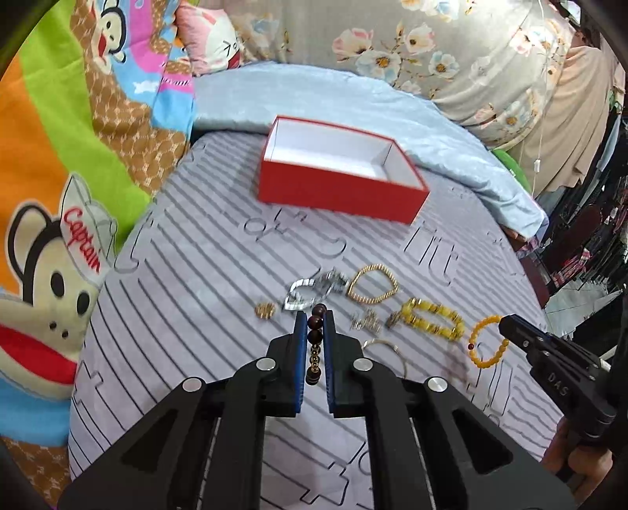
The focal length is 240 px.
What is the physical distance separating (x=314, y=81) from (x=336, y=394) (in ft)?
3.357

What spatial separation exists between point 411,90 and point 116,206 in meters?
1.357

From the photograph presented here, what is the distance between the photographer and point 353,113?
56.3 cm

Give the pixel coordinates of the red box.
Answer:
[342,169]

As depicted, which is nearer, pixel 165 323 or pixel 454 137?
pixel 165 323

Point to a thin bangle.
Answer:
(386, 351)

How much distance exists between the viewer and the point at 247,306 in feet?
0.708

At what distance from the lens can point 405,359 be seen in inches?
8.37

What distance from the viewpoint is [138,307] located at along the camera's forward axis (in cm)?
18.3

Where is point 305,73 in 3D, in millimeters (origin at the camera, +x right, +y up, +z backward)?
(-38, 802, -844)

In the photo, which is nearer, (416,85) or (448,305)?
(448,305)

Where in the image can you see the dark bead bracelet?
(315, 345)

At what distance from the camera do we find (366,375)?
2.62 inches

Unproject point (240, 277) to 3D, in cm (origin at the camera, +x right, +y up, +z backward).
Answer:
(-7.3, -2.2, -23.3)

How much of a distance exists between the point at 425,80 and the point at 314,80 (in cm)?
61.8

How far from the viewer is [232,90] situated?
0.526m

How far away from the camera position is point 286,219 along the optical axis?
11.76 inches

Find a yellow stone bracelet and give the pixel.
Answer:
(431, 317)

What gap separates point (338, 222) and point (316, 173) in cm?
7.2

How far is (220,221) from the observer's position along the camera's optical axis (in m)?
0.272

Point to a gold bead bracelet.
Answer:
(372, 288)

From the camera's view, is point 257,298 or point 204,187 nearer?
point 257,298
